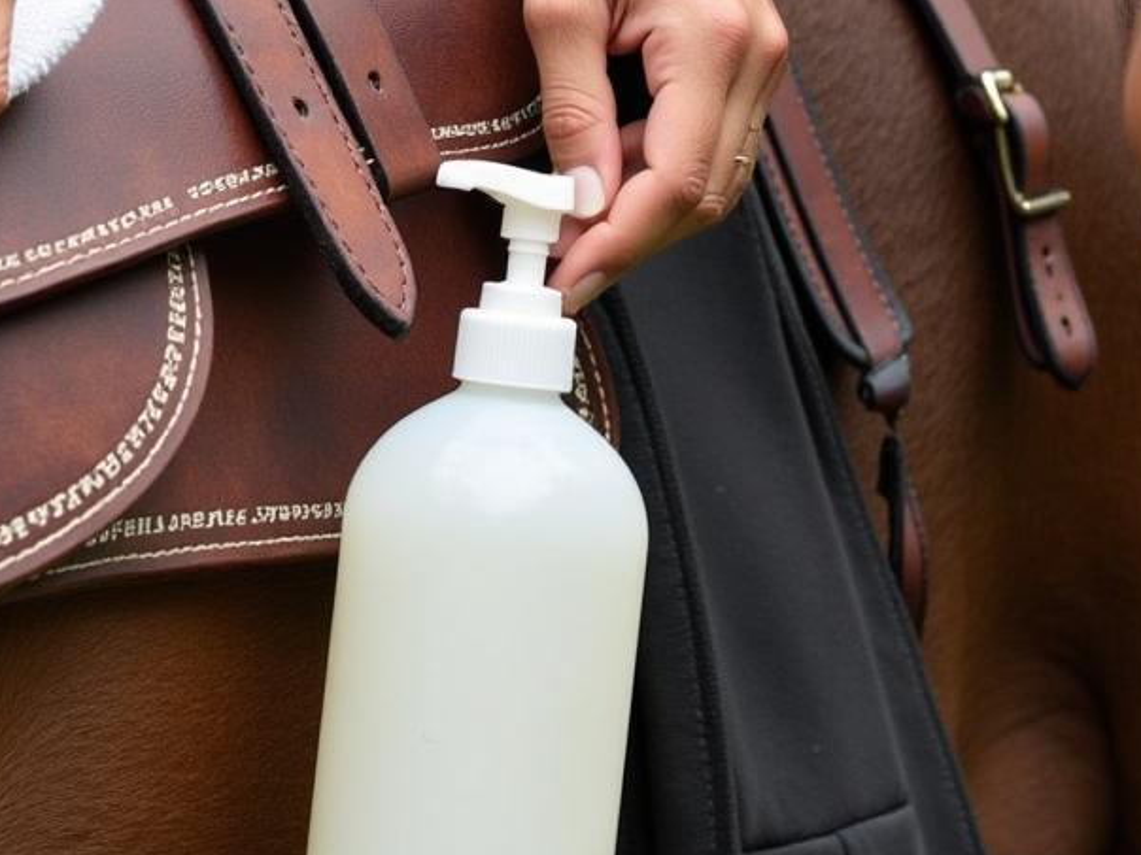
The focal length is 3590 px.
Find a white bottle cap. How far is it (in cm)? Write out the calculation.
Location: (522, 295)
Edge pixels: (512, 167), (520, 385)
Size in pixels = sqrt((520 - 512)**2 + (385 - 167)**2) = 218 px
Real size ~ 5.6 cm
Distance from the camera = focal length * real size / size in pixels = 3590 * 5.6 / 218 = 92.2 cm
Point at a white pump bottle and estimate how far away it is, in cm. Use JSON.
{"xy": [475, 693], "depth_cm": 88.0}
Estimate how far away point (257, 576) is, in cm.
95.8
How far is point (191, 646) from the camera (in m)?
0.947
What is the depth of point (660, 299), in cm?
108.7
